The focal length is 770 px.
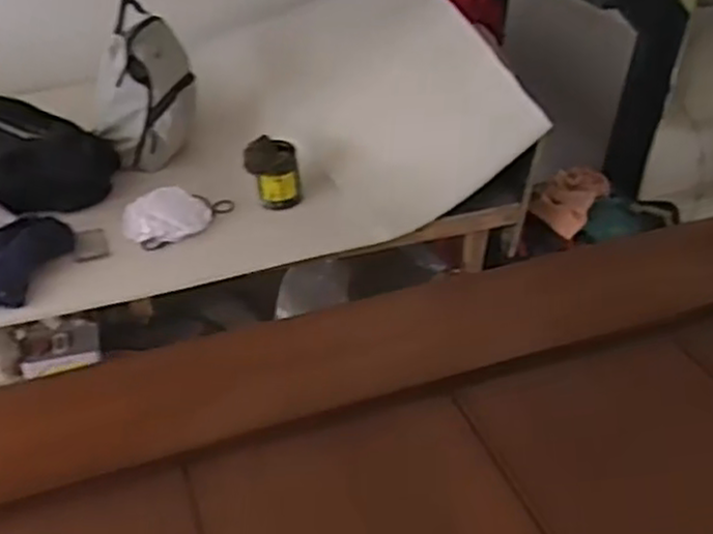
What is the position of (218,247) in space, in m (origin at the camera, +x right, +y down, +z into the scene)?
(-0.317, -0.044, 1.768)

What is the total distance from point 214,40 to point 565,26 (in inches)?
37.43

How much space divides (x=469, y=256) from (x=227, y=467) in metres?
1.417

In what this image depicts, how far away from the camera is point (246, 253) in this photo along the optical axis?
178.6 centimetres

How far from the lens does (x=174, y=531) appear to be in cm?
62.0

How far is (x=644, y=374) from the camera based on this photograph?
76.1 centimetres

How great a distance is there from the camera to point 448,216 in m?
1.865

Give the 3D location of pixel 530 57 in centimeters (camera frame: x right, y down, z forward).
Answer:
(49.9, -60.3, 222.0)

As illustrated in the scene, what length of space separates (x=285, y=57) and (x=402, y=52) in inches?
12.62

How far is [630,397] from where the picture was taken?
0.737m

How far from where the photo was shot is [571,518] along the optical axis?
0.650 m

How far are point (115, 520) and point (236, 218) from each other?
1260 millimetres

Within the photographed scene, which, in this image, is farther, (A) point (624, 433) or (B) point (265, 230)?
(B) point (265, 230)

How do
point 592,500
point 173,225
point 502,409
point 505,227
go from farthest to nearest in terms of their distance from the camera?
1. point 505,227
2. point 173,225
3. point 502,409
4. point 592,500

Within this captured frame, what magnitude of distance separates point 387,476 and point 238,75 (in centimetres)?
156.1

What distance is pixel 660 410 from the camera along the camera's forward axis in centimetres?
72.1

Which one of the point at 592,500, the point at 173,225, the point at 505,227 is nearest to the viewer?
the point at 592,500

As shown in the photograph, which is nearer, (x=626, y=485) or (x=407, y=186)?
(x=626, y=485)

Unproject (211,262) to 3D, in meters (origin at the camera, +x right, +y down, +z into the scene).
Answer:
(-0.327, -0.011, 1.742)

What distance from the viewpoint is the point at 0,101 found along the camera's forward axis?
1.874m

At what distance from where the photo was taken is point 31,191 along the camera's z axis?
1.796 metres

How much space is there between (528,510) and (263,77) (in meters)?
1.566

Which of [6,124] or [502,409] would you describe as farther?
[6,124]
